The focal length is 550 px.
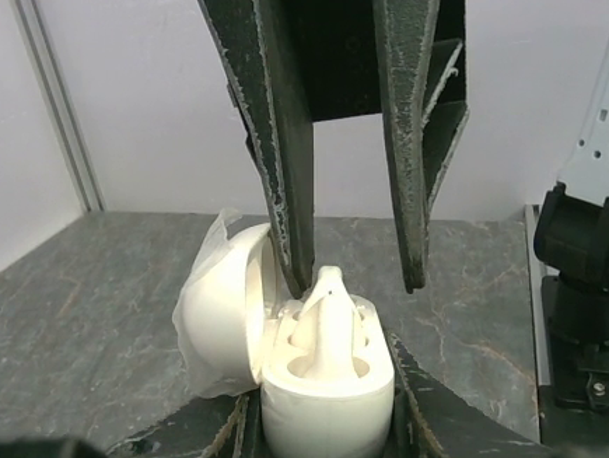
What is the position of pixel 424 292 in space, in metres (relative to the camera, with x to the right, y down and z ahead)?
(0.137, 0.072, 0.614)

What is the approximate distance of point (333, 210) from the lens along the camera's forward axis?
85.0cm

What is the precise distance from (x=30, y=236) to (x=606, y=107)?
2.669ft

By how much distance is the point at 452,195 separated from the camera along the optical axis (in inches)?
31.43

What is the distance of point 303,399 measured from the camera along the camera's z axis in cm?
8.8

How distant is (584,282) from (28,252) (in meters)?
0.781

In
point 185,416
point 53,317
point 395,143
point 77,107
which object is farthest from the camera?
point 77,107

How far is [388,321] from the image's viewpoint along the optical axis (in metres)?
0.571

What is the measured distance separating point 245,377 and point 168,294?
59.8 centimetres

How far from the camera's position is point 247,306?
10.5cm

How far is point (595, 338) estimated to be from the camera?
466 mm

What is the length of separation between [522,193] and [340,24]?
66.9 cm

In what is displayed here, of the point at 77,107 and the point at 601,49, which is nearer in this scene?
the point at 601,49

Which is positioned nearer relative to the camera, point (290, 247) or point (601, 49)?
point (290, 247)

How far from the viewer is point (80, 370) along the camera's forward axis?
1.840ft

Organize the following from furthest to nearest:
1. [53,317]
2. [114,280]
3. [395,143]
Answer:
[114,280] > [53,317] > [395,143]

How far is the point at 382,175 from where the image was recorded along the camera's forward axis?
80.8cm

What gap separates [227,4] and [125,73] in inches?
31.42

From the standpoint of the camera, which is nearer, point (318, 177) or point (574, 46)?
point (574, 46)

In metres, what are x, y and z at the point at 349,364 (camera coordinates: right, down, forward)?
(0.008, 0.024, 0.094)

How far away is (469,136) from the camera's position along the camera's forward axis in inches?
29.85

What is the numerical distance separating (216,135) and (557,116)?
0.494 m

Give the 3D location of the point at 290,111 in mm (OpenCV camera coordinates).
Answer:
(-4, -31, 152)
